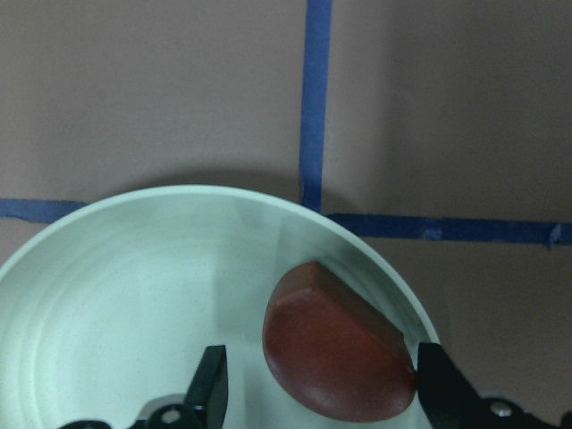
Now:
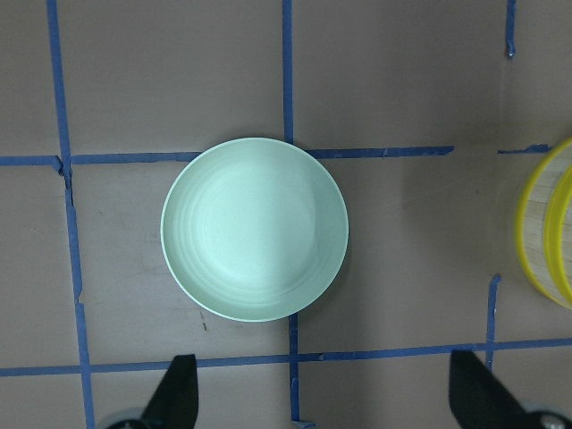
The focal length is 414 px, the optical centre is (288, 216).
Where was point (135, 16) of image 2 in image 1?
out of view
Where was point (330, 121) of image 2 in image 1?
[425, 143]
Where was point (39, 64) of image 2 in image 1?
out of view
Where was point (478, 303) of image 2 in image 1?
out of view
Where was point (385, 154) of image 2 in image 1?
[559, 238]
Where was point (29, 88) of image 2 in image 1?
out of view
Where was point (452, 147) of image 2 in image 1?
out of view
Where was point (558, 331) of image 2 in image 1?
out of view
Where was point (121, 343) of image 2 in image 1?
out of view
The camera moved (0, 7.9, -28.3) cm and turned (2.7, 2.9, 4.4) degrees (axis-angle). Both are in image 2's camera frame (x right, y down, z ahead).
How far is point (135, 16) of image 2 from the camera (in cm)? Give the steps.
In image 1: out of view, so can't triangulate
Depth by eye ≈ 43.0 cm
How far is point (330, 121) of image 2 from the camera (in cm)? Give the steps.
In image 1: (425, 143)
Lens distortion: small
Without the rotation = (425, 143) rotated by (-2.7, -2.9, -4.4) degrees = (396, 155)
Disparity in x = 396 - 330 = 66 px
Pixels from centre = 396 - 288 = 108 px
Depth = (focal length × move right - pixels from centre × move ahead) / disparity = (414 × 0 - 108 × (-28.3)) / 66 = (0 - (-3056.4)) / 66 = 3056.4 / 66 = 46.3 cm
